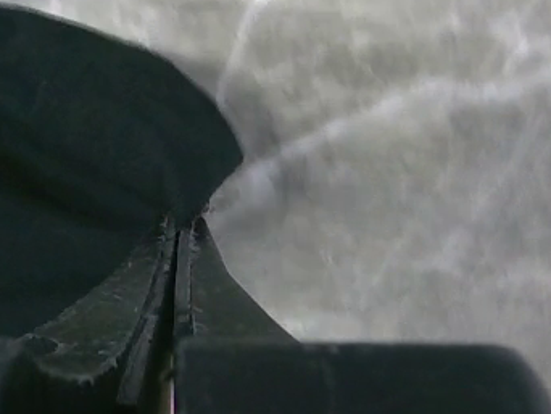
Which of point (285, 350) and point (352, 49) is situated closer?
point (285, 350)

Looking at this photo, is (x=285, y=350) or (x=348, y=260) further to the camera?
(x=348, y=260)

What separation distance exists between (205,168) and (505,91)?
0.117m

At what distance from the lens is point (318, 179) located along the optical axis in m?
0.252

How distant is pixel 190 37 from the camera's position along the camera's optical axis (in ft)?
0.792

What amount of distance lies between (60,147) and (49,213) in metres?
0.030

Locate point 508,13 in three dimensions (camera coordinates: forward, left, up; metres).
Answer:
(0.243, -0.087, 0.073)

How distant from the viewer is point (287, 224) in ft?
0.836

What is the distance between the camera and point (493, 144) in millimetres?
251

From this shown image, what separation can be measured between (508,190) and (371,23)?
0.083 meters

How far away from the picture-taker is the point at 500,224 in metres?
0.257

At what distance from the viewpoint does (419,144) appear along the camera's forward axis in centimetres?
25.1

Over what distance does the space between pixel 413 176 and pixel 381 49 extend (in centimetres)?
5.1

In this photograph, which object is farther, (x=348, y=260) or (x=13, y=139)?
(x=348, y=260)

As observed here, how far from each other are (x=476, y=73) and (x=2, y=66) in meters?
0.182

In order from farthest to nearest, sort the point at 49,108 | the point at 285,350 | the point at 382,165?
the point at 382,165, the point at 49,108, the point at 285,350

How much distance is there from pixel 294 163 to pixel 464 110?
0.068 metres

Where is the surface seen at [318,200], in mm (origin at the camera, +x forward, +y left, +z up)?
(253, -16, 3)

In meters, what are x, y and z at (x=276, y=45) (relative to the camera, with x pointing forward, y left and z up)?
(0.243, 0.000, 0.062)

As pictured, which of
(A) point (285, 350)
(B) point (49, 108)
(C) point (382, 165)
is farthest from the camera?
(C) point (382, 165)

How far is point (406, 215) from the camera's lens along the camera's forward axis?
0.255 m

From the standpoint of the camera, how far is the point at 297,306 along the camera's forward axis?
0.261m

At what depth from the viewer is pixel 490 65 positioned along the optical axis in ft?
0.807
